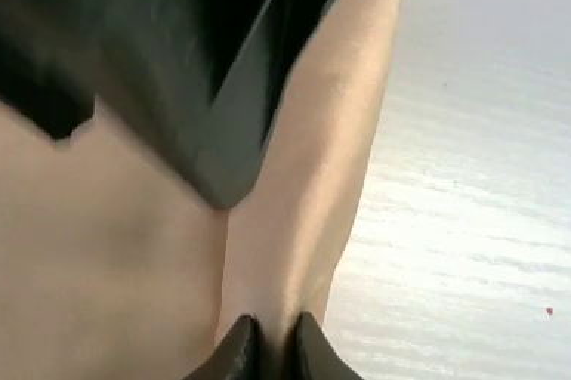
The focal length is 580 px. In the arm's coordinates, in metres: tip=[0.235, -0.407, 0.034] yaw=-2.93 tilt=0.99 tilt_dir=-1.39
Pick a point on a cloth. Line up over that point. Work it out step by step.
Cloth: at (0, 277)
Going straight down, the gripper lands at: (270, 326)
Offset right in the picture ≈ -0.079 m
Offset up in the picture ≈ 0.014 m
Picture right, in the arm's axes = (cos(yaw), sin(yaw)) = (cos(-2.93), sin(-2.93)) = (-0.978, -0.210)
Picture up, in the arm's axes = (-sin(yaw), cos(yaw)) = (0.210, -0.978)
Move = offset right × picture right + offset up × picture up = -0.079 × (-0.978, -0.210) + 0.014 × (0.210, -0.978) = (0.080, 0.003) m
Goal = tip + move = (0.235, -0.407) + (0.080, 0.003) = (0.315, -0.404) m
Length of the move = √(0.080² + 0.003²) = 0.080 m
Lined up to begin with (within 0.02 m)? 0.080 ≥ 0.02, so no
